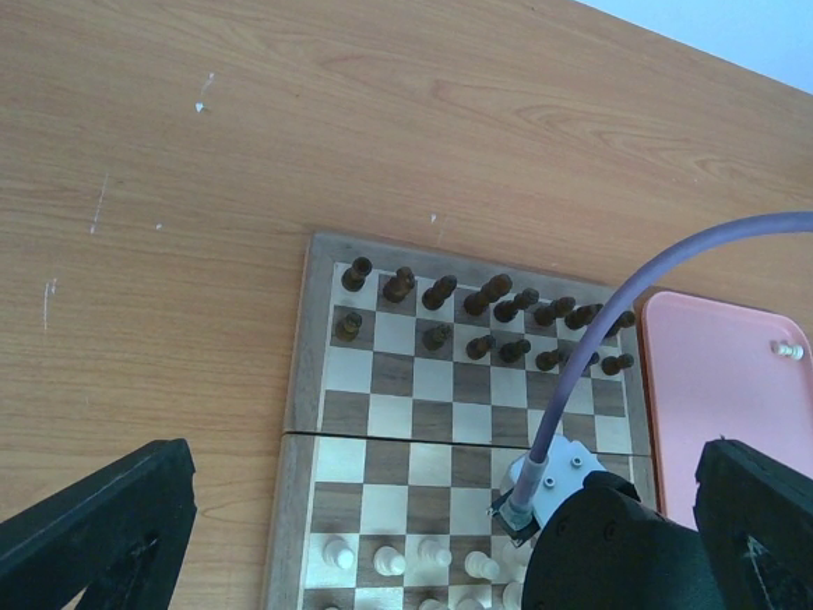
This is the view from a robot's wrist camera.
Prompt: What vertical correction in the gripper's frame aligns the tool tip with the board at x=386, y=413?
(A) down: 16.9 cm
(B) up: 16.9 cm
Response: A

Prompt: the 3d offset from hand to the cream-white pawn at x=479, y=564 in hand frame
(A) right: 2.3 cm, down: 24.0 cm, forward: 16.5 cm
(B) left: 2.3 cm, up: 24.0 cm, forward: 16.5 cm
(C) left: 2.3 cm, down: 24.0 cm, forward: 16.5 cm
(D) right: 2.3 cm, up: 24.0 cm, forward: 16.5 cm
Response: A

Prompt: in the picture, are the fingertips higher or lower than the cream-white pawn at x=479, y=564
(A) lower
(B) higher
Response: B

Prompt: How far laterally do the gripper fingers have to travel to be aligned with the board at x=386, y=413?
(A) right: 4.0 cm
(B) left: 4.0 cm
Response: B

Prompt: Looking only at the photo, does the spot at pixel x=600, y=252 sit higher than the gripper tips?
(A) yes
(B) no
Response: A

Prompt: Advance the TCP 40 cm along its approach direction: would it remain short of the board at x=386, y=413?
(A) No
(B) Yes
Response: A

